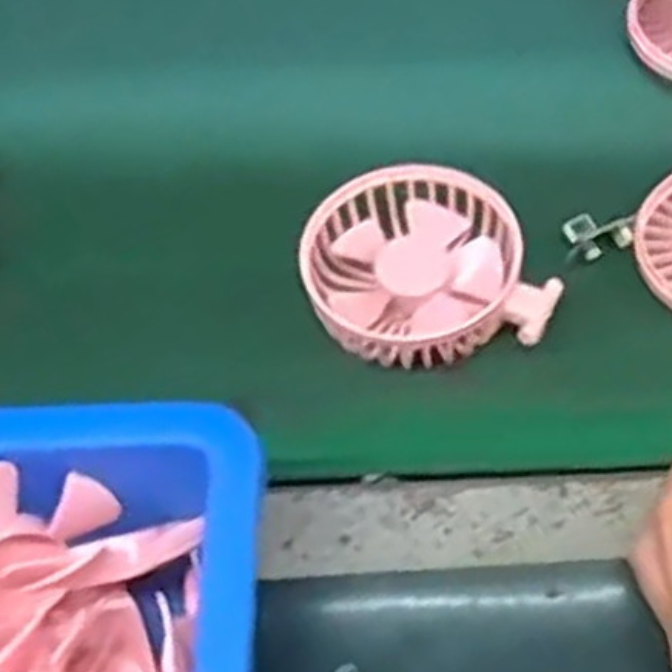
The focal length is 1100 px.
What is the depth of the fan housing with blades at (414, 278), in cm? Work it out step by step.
Endpoints: (301, 281), (563, 281)
Real size ≈ 11.1 cm
Size in the image = 563 − 301 = 262 px
Distance = focal length × real size ÷ size in the image = 1100 × 11.1 ÷ 262 = 46.6 cm
